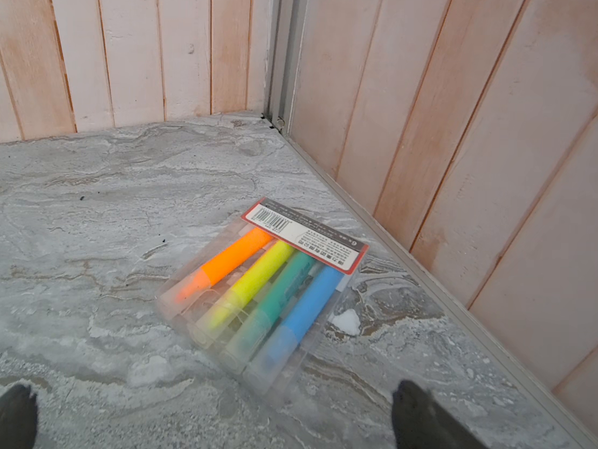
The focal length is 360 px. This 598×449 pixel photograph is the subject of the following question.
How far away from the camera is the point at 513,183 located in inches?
12.12

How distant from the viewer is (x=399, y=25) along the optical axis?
356 millimetres

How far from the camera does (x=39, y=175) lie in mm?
312

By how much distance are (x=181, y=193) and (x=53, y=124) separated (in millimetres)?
227

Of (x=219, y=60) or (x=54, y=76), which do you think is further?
(x=219, y=60)

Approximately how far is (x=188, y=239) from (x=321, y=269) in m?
0.107

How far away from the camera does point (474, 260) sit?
34.7 centimetres

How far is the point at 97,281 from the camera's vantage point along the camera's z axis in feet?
0.783

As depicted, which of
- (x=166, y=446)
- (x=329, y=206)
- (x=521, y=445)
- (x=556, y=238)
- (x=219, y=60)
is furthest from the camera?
(x=219, y=60)

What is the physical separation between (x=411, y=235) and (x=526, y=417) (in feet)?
0.595

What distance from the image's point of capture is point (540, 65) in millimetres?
277

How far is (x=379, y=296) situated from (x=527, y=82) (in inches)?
6.60

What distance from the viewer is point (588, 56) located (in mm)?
257

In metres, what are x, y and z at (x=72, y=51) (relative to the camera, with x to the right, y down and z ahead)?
(-0.264, -0.192, 0.366)

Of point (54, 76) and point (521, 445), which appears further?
point (54, 76)

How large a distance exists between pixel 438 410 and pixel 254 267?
0.181 metres

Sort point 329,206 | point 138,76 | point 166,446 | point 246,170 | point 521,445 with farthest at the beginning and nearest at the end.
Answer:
point 138,76 → point 246,170 → point 329,206 → point 521,445 → point 166,446

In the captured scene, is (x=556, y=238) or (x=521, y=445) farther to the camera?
(x=556, y=238)

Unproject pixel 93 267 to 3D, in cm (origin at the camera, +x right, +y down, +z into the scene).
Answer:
(-15.4, 3.2, 24.7)

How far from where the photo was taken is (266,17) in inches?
18.44

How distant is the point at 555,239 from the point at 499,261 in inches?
1.67

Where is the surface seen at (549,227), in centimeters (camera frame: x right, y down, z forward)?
(16.2, 0.0, 29.6)

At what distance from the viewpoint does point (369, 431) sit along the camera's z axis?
0.212 m
